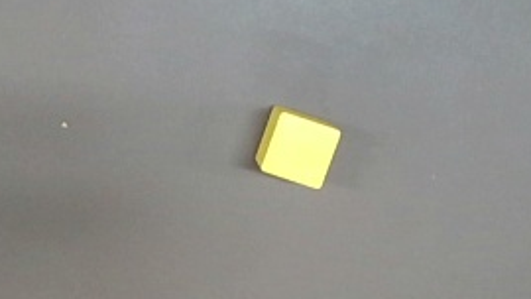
Any idea how wide the block is?
A. 6.1 cm
B. 11.5 cm
A.

